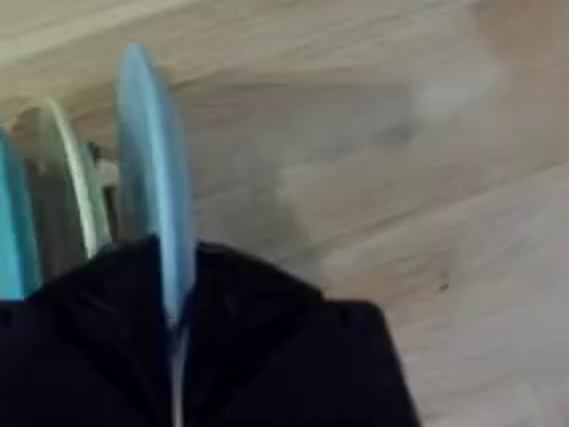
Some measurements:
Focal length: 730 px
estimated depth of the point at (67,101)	33.0 centimeters.
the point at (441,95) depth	38.0 centimeters.
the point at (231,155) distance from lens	34.9 centimeters.
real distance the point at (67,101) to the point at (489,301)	22.6 centimeters.
